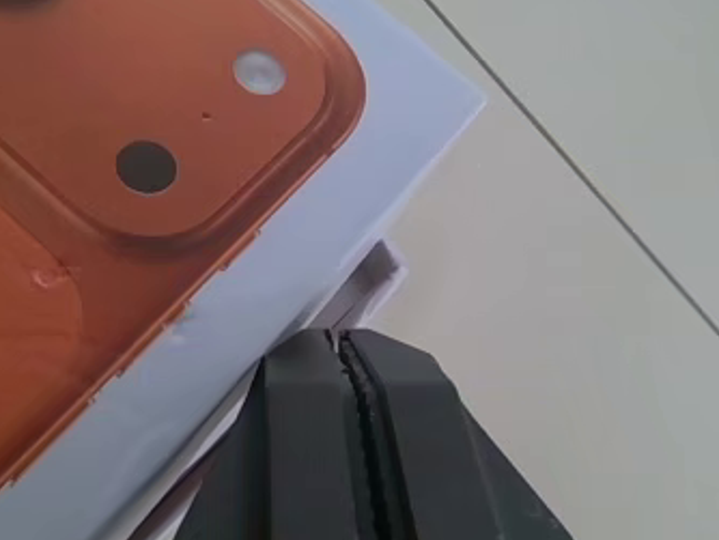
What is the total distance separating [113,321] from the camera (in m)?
0.085

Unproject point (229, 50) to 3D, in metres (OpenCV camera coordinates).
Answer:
(-0.016, -0.027, 0.104)

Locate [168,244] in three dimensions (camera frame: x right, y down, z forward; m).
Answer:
(-0.020, -0.003, 0.090)

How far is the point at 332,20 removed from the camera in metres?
0.113

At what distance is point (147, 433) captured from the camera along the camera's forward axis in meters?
0.081

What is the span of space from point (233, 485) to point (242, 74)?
52 mm

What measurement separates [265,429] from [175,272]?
22 millimetres

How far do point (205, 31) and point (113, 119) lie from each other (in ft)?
0.059

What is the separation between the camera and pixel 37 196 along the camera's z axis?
0.087 meters

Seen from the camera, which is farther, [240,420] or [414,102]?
[414,102]

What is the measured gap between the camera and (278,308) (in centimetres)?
9.2

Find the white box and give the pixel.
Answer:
[371,276]

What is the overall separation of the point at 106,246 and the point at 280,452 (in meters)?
0.031

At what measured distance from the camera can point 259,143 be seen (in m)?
0.099

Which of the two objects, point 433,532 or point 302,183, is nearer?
point 433,532

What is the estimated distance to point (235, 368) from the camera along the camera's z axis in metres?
0.088

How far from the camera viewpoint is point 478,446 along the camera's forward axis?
0.076 m
